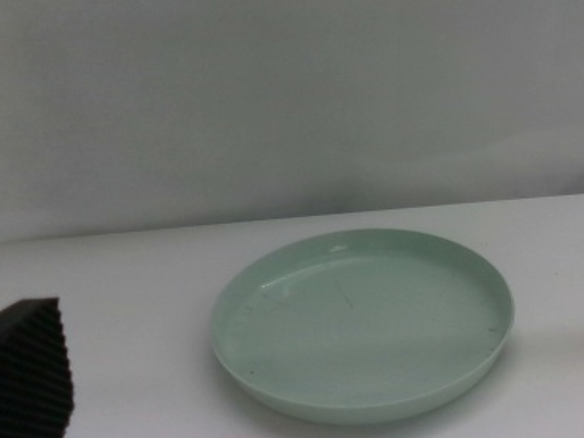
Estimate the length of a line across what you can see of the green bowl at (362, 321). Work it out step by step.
Real size ≈ 18.0 cm
Edge pixels: (211, 326), (511, 326)
Apparent size = 511 - 211 = 300 px
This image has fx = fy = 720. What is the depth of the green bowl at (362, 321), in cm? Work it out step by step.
Depth = focal length × real size / apparent size = 720 × 18.0 / 300 = 43.2 cm
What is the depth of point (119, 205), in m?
0.608
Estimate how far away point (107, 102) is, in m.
0.574
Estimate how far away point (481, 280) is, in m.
0.469
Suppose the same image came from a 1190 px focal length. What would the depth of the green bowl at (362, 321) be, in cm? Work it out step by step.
Depth = focal length × real size / apparent size = 1190 × 18.0 / 300 = 71.4 cm
